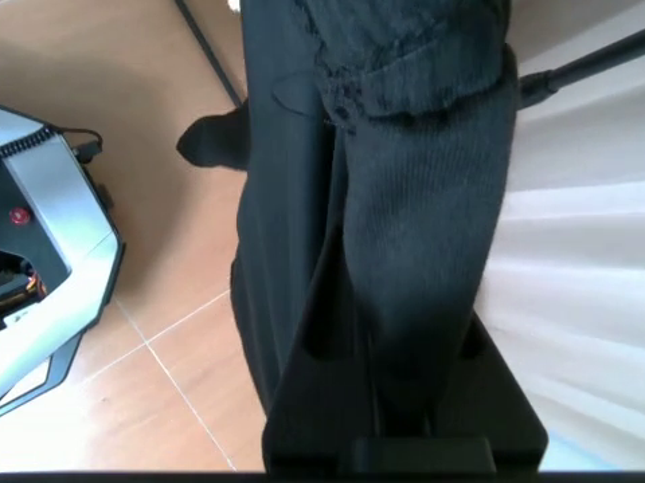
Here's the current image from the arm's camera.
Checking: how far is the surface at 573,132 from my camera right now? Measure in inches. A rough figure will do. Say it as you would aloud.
Twenty-eight inches
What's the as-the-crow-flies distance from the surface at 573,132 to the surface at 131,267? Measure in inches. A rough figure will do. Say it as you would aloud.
Forty inches
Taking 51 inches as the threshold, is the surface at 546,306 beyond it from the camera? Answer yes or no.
No
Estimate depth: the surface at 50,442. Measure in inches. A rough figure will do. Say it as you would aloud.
Forty-two inches
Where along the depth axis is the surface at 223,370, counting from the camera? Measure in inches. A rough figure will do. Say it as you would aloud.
Forty-seven inches
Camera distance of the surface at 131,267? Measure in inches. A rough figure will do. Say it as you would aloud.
Forty-four inches
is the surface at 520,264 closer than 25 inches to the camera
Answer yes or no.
No
